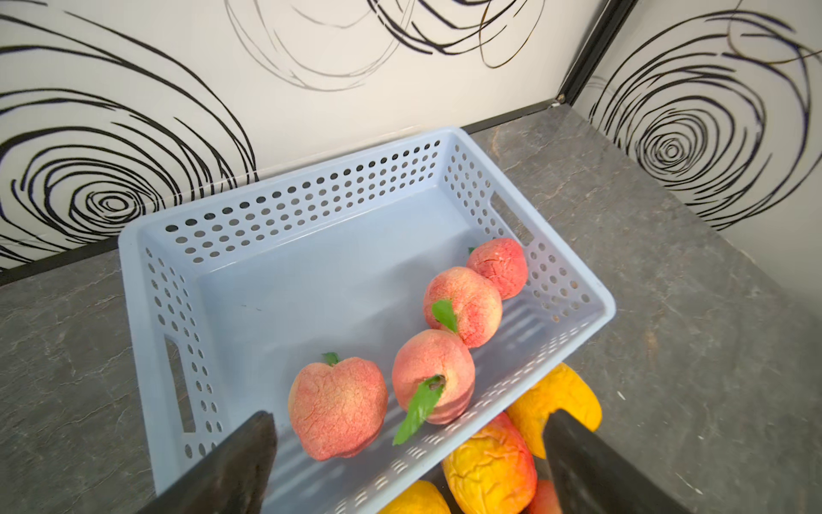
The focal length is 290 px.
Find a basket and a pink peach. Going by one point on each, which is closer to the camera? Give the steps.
Basket: pixel (284, 182), depth: about 27.4 cm
Pink peach: pixel (338, 405), depth: about 20.4 cm
Compare the depths: 20.4 < 27.4
Closer: pink peach
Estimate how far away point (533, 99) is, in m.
0.58
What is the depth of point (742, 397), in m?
0.32
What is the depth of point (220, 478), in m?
0.07
